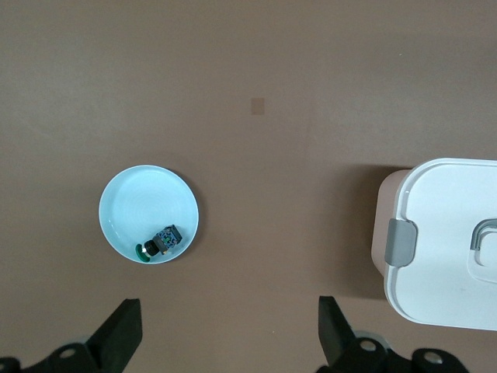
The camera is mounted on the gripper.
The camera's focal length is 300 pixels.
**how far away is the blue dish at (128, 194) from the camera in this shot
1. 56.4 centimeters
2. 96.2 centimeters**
1

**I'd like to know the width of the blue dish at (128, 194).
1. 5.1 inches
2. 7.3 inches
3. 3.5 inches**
2

